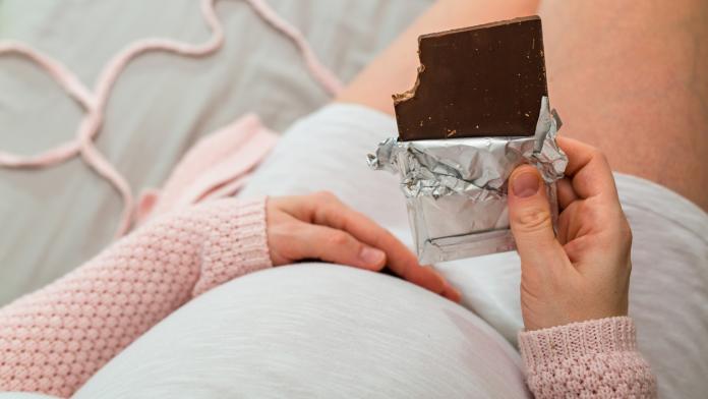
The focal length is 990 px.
depth reading for the crumpled foil seen at <468, 186>: 51.9 cm.
the bitten chocolate bar seen at <475, 83> camera range: 50.1 cm.
viewer distance to the spot at pixel <487, 6>: 72.6 cm.
